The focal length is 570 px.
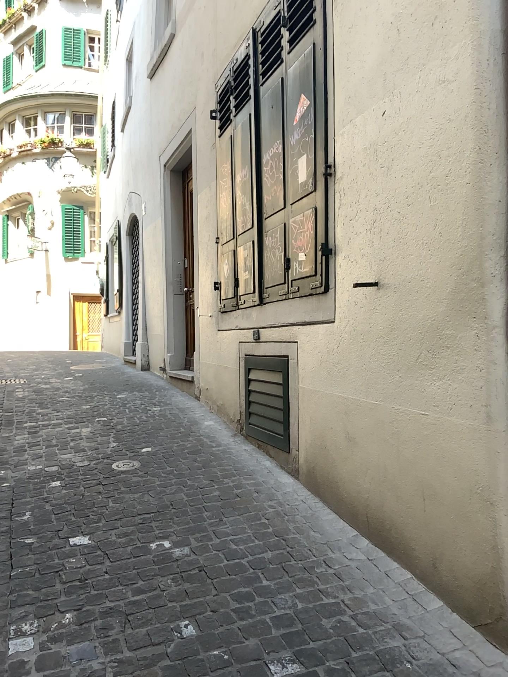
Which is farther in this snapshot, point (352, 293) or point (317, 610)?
point (352, 293)

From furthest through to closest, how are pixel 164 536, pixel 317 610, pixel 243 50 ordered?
pixel 243 50 > pixel 164 536 > pixel 317 610

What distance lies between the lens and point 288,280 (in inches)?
143

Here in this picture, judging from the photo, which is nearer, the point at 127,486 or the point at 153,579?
the point at 153,579

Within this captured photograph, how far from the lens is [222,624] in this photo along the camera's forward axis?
7.00ft

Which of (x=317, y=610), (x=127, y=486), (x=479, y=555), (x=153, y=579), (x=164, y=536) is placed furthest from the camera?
(x=127, y=486)

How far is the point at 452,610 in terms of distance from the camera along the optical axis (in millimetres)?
2215

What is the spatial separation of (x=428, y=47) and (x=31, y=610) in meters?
2.71

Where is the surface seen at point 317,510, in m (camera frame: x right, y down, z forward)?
(0.34, 0.95, 3.11)

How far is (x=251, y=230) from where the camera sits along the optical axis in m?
4.22

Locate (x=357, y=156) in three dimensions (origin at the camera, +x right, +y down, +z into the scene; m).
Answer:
(0.50, -0.88, 2.77)

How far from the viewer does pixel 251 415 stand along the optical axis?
4293 mm

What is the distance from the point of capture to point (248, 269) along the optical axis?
4.28 m

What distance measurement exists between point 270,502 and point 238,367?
1.57m

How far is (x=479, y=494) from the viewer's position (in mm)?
2049

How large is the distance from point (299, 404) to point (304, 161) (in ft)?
4.84

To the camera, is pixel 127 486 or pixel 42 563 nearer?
pixel 42 563

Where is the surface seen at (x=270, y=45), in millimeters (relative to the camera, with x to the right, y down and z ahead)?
(105, -2073, 4027)

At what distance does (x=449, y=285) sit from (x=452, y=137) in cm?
55

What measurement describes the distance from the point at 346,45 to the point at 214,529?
2.54 meters

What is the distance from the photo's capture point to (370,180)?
265 centimetres

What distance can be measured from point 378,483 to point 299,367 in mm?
1021

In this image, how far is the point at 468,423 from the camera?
6.90ft
